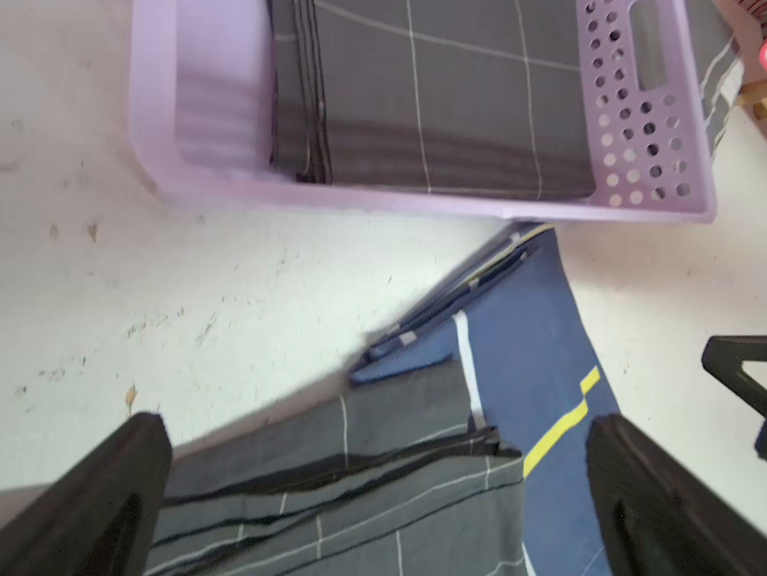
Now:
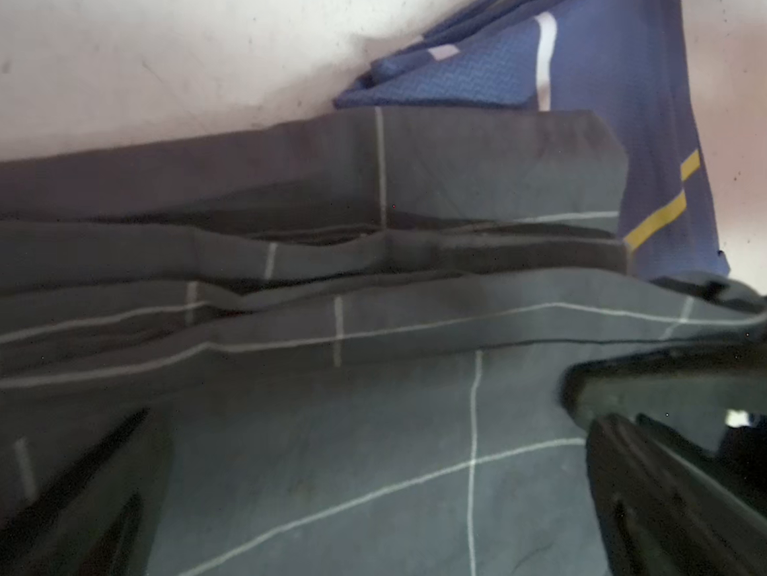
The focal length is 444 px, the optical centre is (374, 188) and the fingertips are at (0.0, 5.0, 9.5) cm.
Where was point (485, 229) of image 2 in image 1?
[398, 453]
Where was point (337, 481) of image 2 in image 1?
out of view
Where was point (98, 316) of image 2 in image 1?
[192, 552]
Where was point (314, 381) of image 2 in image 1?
[306, 572]
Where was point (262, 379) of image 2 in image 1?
out of view
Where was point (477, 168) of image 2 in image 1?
[395, 419]
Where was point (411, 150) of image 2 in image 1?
[360, 417]
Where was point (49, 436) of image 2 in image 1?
out of view
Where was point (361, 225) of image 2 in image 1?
[335, 470]
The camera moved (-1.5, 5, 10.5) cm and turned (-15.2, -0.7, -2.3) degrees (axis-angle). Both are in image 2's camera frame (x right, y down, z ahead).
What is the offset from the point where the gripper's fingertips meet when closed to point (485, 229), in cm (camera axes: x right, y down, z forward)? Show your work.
Match in image 1: (398, 453)
Lens distortion: small, but non-square pixels can throw off triangulation
Estimated depth ≈ 12.6 cm
Right of the camera = (x − centre x) × depth ÷ focal length = (485 − 374) × 12.6 ÷ 444 = 3.1 cm
Down from the camera = (y − centre y) × depth ÷ focal length = (229 − 188) × 12.6 ÷ 444 = 1.2 cm
From the fingertips = (right, down, depth) − fingertips = (3.1, 1.2, 12.6) − (0.0, 5.0, 9.5) = (3.1, -3.8, 3.1) cm
If I closed now, would that point be between the fingertips? no
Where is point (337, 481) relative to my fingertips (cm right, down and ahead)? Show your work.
Match in image 1: out of view, so can't triangulate
Estimated depth ≈ 11.8 cm
Right of the camera ≈ -1.0 cm
Down from the camera ≈ 7.3 cm
From the fingertips = (right, down, depth) − fingertips = (-1.0, 7.3, 11.8) − (0.0, 5.0, 9.5) = (-1.0, 2.3, 2.3) cm
If I closed now, would that point be between the fingertips? no
